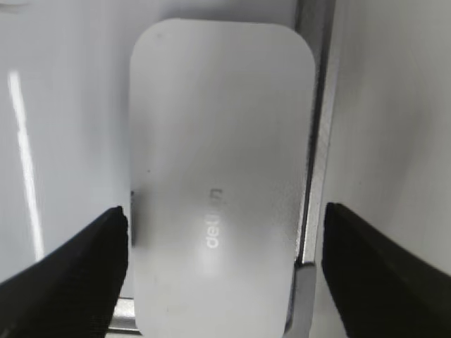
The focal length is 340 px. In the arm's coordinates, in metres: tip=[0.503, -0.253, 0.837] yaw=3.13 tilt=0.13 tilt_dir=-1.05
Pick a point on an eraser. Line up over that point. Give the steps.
Eraser: pixel (220, 141)
Going straight down, the gripper lands at: (224, 222)
Gap right in the picture ~ -0.001 m
Gap up in the picture ~ 0.030 m
Picture right, in the arm's axes = (cos(yaw), sin(yaw)) = (cos(3.13), sin(3.13)) = (-1.000, 0.012)
Picture up, in the arm's axes = (-sin(yaw), cos(yaw)) = (-0.012, -1.000)
Move = gap right * picture right + gap up * picture up = -0.001 * (-1.000, 0.012) + 0.030 * (-0.012, -1.000) = (0.001, -0.030) m
New position = tip + move = (0.503, -0.253) + (0.001, -0.030) = (0.504, -0.283) m
Length of the move = sqrt(0.001**2 + (-0.030)**2) = 0.030 m
Lined up to begin with (within 0.02 m)? 0.030 >= 0.02, so no
